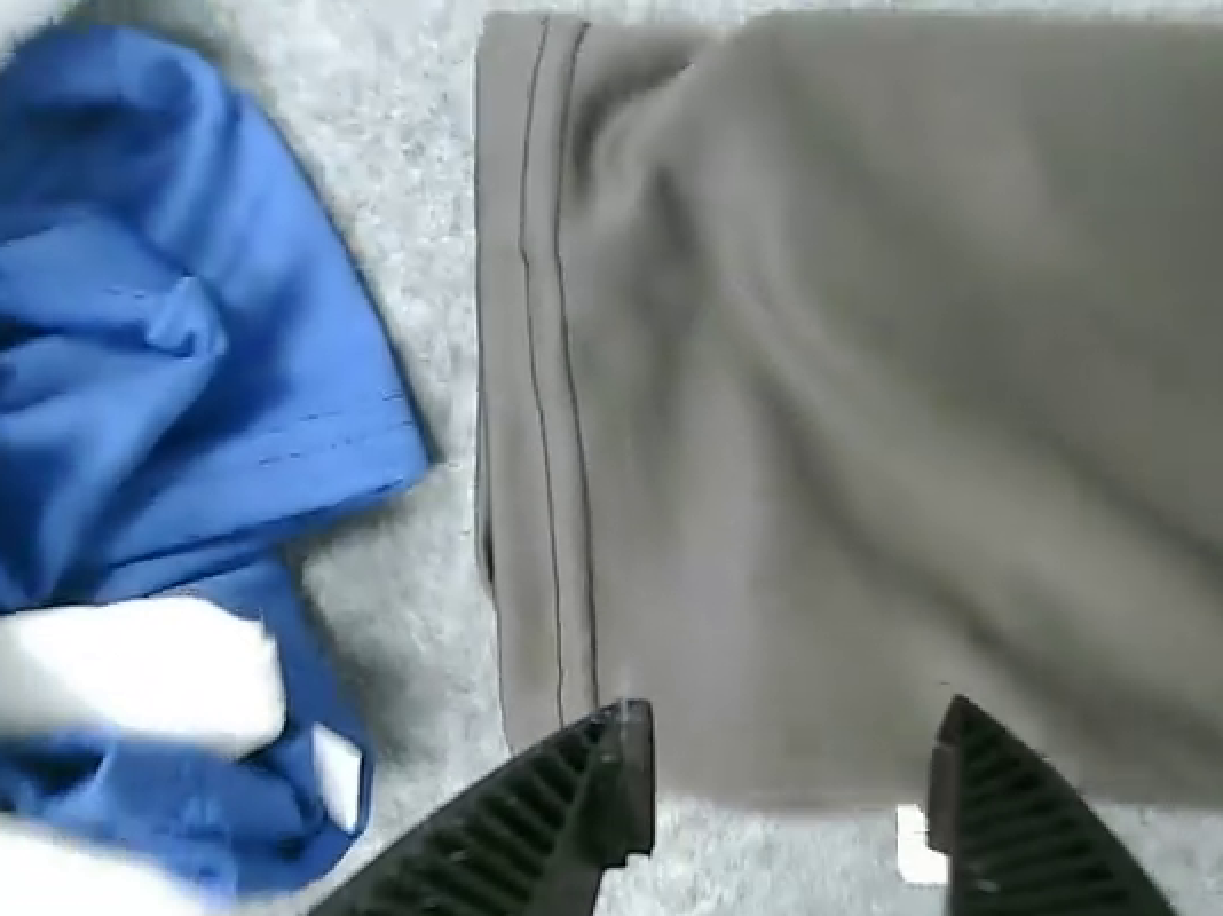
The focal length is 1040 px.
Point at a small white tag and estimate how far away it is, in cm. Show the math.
Position in the image: (337, 756)
Opposite edges: (337, 736), (337, 823)
Size in pixels = 823 - 736 = 87 px
True size: about 1.7 cm
Depth = focal length * true size / size in pixels = 1040 * 1.7 / 87 = 20.3 cm
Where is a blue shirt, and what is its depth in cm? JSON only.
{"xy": [195, 401], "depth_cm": 18.4}
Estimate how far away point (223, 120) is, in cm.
18.5
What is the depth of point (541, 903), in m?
0.094
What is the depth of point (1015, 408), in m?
0.198
